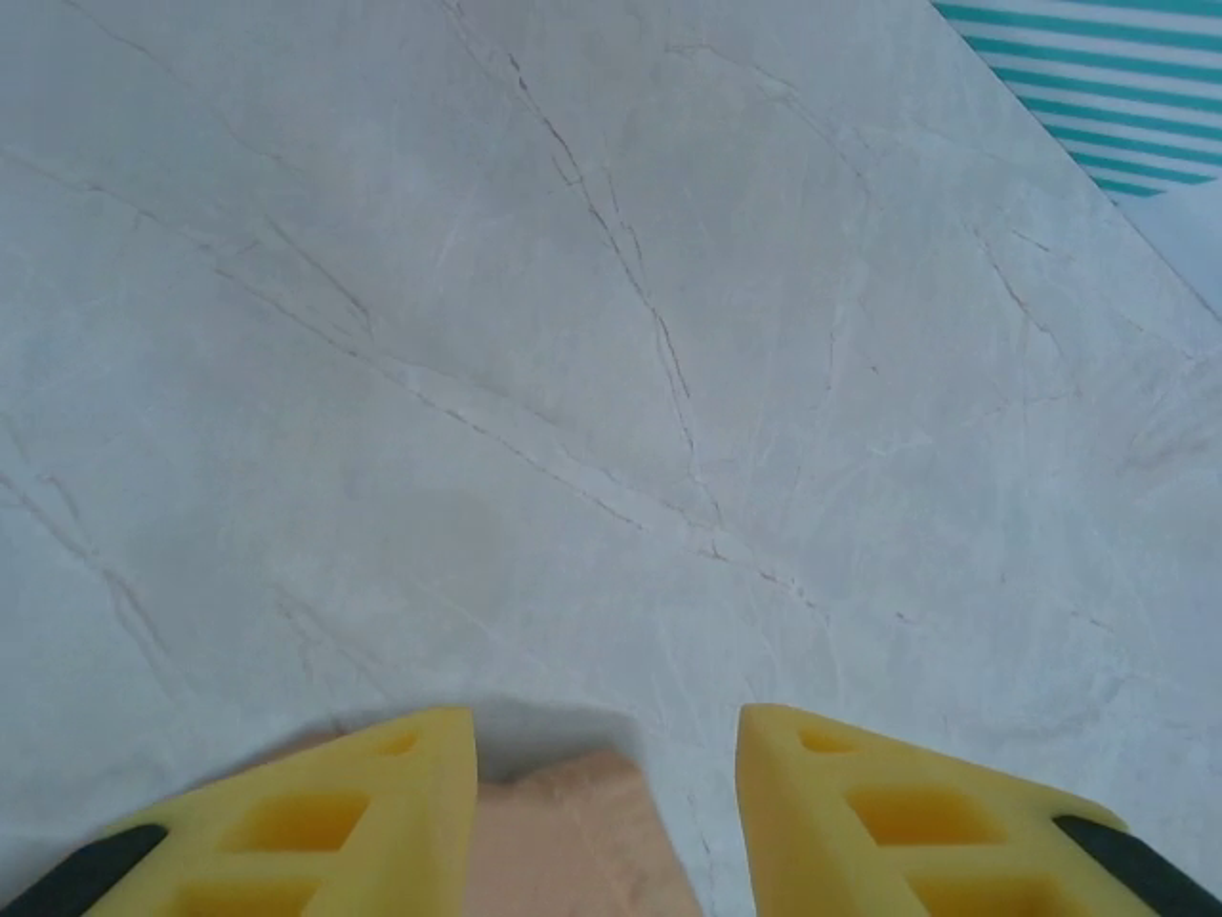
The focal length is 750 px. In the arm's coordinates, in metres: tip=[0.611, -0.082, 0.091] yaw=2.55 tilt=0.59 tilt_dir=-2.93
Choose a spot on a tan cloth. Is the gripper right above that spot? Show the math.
Tan cloth: at (569, 841)
Spot straight below the gripper: (472, 627)
Gap right in the image: about 0.021 m
Gap up in the image: about -0.049 m
Image right, in the arm's axes = (cos(yaw), sin(yaw)) = (cos(2.55), sin(2.55)) = (-0.830, 0.558)
Image up, in the arm's axes = (-sin(yaw), cos(yaw)) = (-0.558, -0.830)
Move = gap right * image right + gap up * image up = 0.021 * (-0.830, 0.558) + (-0.049) * (-0.558, -0.830) = (0.010, 0.052) m
Target = tip + move = (0.611, -0.082) + (0.010, 0.052) = (0.621, -0.030) m
Length of the move = sqrt(0.010^2 + 0.052^2) = 0.053 m
Lined up (within 0.02 m)? 0.053 >= 0.02, so no
